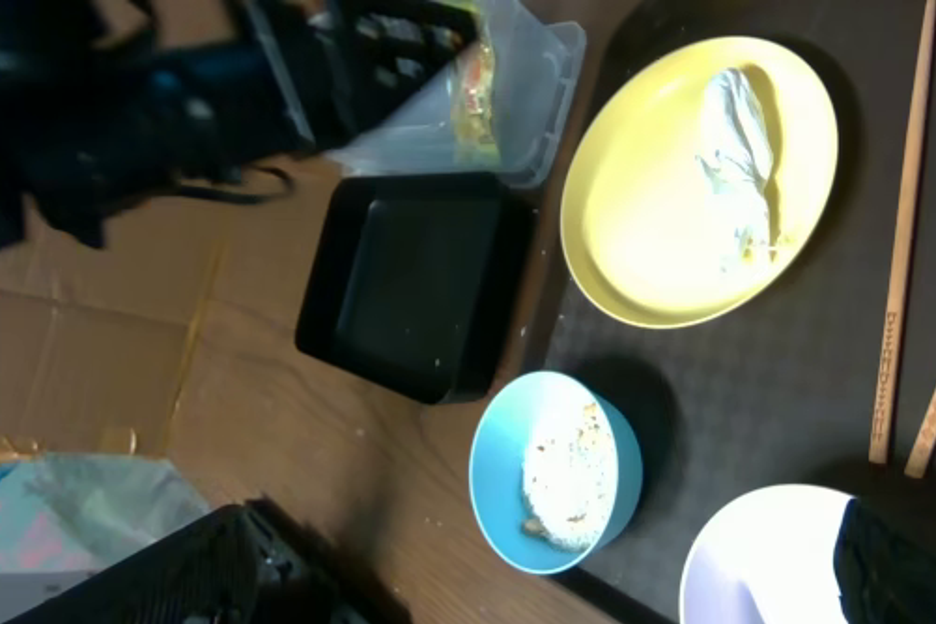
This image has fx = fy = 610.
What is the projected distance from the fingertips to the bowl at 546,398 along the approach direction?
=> The bowl at 546,398: 0.276 meters.
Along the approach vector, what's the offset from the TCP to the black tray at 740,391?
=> Roughly 0.224 meters ahead of the tips.
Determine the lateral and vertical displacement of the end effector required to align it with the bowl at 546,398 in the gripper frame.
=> Move 0.006 meters right and 0.135 meters down.
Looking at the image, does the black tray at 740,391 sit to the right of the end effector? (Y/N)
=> Y
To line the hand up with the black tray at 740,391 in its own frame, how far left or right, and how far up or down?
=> Move 0.114 meters right and 0.099 meters down.
